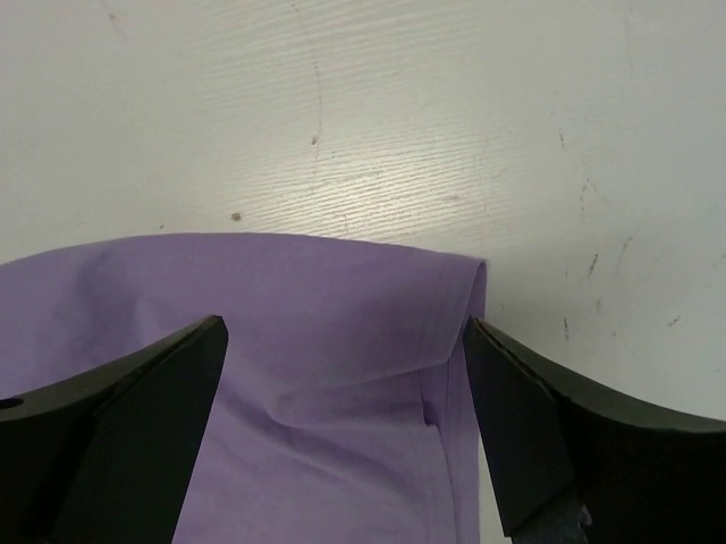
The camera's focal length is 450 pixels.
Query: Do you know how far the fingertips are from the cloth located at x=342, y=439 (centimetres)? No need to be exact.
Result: I estimate 18 centimetres.
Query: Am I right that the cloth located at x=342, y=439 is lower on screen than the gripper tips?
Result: Yes.
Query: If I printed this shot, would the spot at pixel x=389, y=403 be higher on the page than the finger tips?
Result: No.
